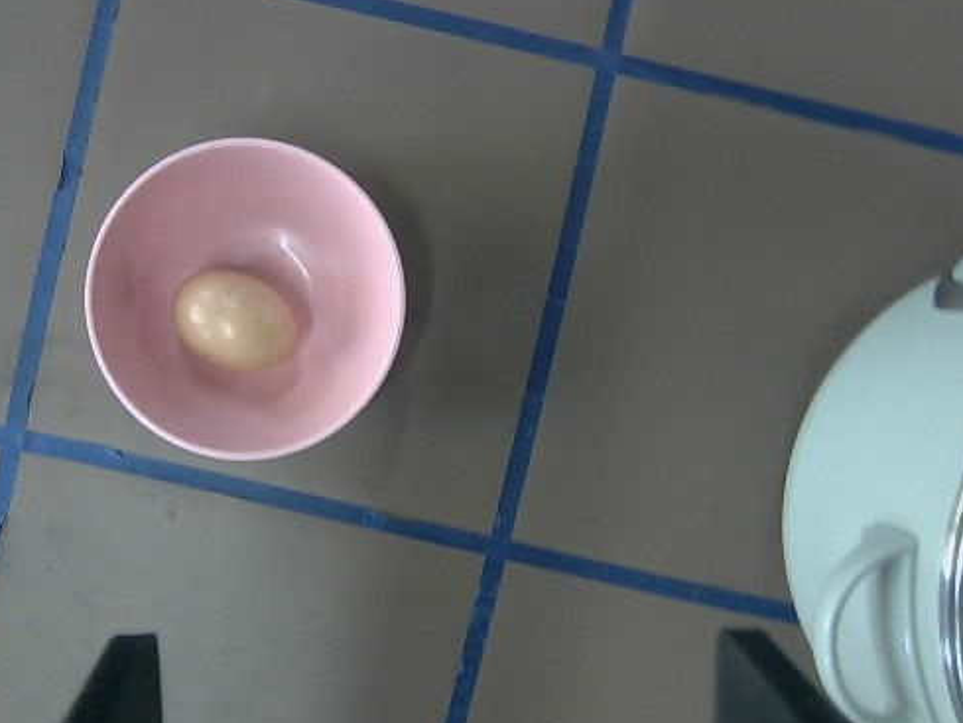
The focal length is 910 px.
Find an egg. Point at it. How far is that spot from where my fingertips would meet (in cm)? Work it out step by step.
Where the fingertips would meet: at (432, 653), depth ≈ 16.0 cm
Egg: at (235, 322), depth ≈ 41.0 cm
Forward = object depth − fingertip depth = 41.0 − 16.0 = 25.0 cm
Right of the fingertips ≈ -7.0 cm
Down from the fingertips ≈ -5.8 cm
Distance = √(forward² + right² + down²) = √(25.0² + (-7.0)² + (-5.8)²) = 26.6 cm
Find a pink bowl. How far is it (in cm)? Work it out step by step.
Location: (262, 209)
Edge pixels: (245, 138), (245, 458)
Apparent span = 458 − 138 = 320 px
True span ≈ 13.5 cm
Depth = focal length × true span ÷ apparent span = 910 × 13.5 ÷ 320 = 38.4 cm
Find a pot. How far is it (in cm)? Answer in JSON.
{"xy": [883, 530], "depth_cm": 33.6}
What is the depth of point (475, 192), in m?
0.439
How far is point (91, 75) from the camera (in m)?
0.437
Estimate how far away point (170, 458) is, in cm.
44.2
